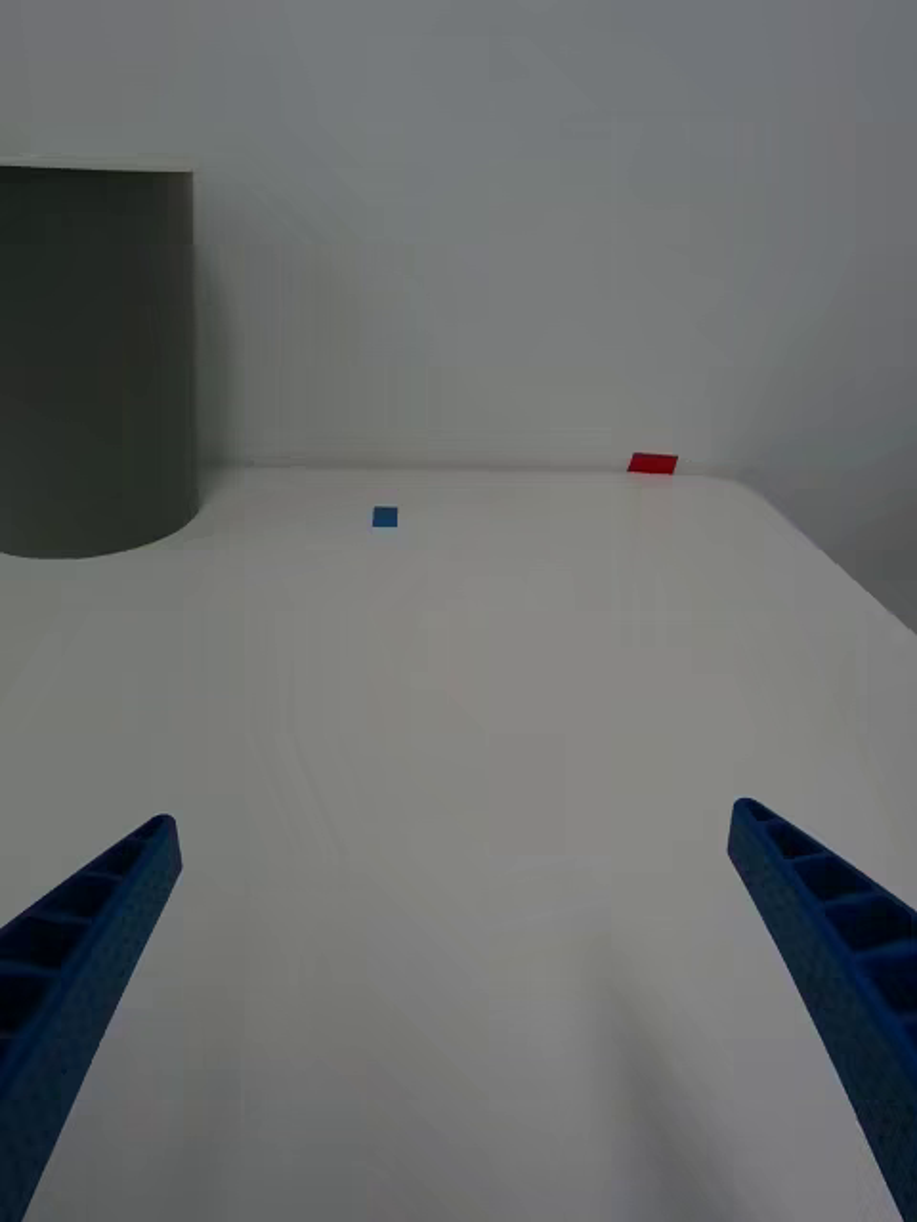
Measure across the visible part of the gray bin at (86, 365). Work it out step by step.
Real span ≈ 23.3 cm
Edge pixels: (100, 170), (100, 554)
Span in pixels = 554 − 170 = 384 px
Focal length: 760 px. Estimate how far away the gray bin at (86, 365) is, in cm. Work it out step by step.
Distance = focal length × real span ÷ span in pixels = 760 × 23.3 ÷ 384 = 46.1 cm
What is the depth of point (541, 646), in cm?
43.0
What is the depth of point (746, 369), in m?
0.618
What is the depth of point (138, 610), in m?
0.455
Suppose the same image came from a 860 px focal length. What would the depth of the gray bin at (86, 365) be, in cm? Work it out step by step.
Distance = focal length × real span ÷ span in pixels = 860 × 23.3 ÷ 384 = 52.2 cm
